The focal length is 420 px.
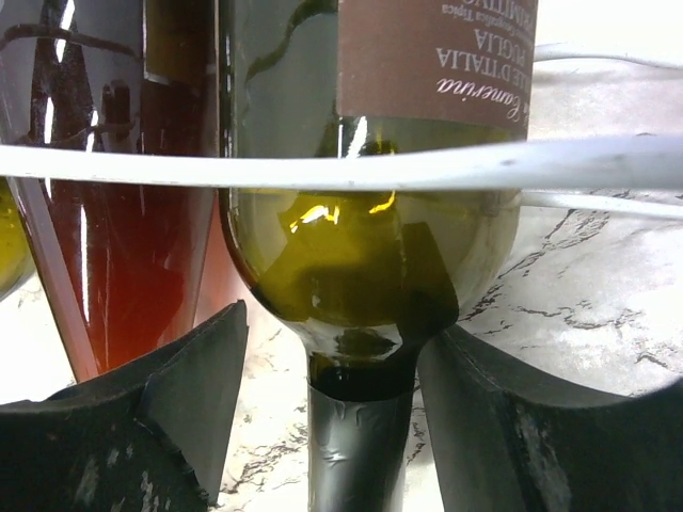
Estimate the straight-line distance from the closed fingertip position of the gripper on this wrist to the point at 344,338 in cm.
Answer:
6.1

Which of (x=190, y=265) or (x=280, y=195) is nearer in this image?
(x=280, y=195)

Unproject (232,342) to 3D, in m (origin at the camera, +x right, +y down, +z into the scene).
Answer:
(-0.035, 0.026, 0.132)

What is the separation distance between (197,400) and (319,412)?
3.0 centimetres

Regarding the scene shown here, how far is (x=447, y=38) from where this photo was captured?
0.232ft

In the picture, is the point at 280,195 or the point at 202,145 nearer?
the point at 280,195

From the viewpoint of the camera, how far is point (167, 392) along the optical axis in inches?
3.35

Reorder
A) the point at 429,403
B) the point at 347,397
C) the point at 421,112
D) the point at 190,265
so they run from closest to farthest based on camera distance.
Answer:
1. the point at 421,112
2. the point at 347,397
3. the point at 429,403
4. the point at 190,265

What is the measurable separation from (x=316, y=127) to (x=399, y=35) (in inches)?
0.81

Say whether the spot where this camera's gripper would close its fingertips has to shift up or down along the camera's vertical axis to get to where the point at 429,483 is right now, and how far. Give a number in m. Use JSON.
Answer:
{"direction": "down", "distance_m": 0.066}

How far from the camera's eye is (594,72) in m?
0.13

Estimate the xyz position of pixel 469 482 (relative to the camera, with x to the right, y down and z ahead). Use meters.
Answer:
(0.025, 0.045, 0.084)

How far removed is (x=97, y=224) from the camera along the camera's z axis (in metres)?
0.12

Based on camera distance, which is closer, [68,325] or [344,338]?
[344,338]

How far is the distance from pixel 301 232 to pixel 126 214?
0.07m

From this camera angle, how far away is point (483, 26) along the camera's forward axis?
7.2 centimetres

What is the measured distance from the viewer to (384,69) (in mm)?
71

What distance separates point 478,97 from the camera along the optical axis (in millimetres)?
75

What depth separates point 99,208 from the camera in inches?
4.83

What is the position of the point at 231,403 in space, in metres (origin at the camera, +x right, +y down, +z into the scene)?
(-0.035, 0.045, 0.129)

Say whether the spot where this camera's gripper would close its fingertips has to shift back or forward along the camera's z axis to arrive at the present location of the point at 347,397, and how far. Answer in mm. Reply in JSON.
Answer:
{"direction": "back", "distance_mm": 50}

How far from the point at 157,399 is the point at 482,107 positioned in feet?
0.27

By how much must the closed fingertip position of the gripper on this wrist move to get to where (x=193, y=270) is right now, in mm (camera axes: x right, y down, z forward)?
(-47, -15, -2)

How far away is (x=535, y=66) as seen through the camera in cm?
13.2

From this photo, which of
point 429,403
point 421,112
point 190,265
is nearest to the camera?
point 421,112

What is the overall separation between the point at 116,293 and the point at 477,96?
0.392ft

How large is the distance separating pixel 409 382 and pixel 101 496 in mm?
66
